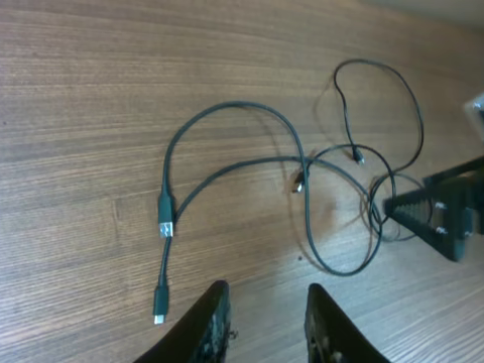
the small plug at <160, 306> lateral displacement relative to the gripper - left: 9.8cm
the small plug at <160, 306> vertical displacement from end effector boresight, wrist camera - down: 15.4cm
forward distance from the gripper tips along the gripper's axis to the small plug at <160, 306> - 14.1cm
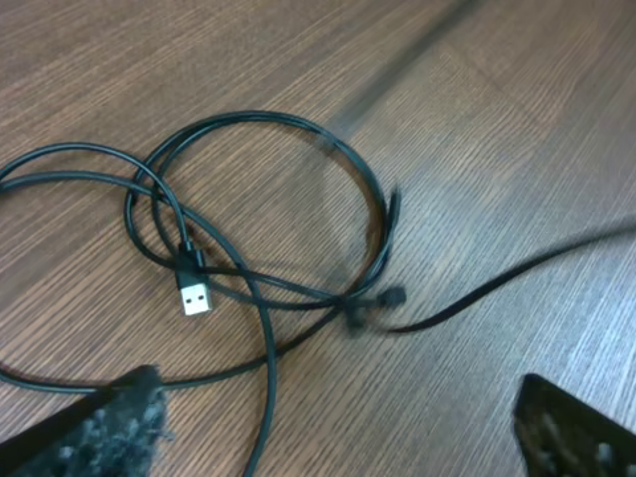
the small plug at <192, 285> lateral displacement relative to the gripper - left: 7.2cm
forward distance from the gripper tips along the gripper's axis to the small plug at <192, 285> - 10.3cm
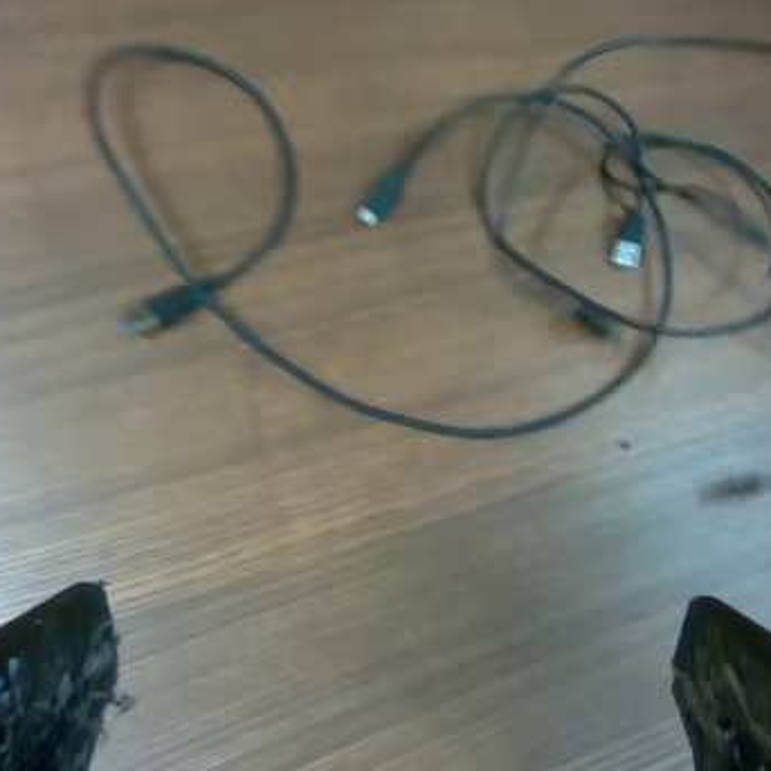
the small plug at <626, 252> lateral displacement relative to the gripper - right: 12.7cm
forward distance from the gripper tips along the gripper's axis to the small plug at <626, 252> - 33.7cm
